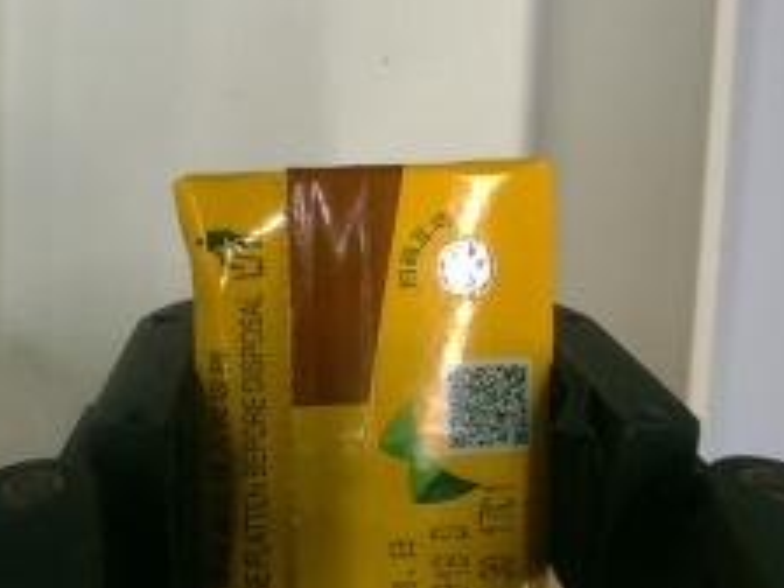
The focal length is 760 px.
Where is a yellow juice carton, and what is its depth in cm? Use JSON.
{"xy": [376, 264], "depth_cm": 8.1}
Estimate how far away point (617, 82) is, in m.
0.231
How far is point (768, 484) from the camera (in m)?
0.069
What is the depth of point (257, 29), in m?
0.242
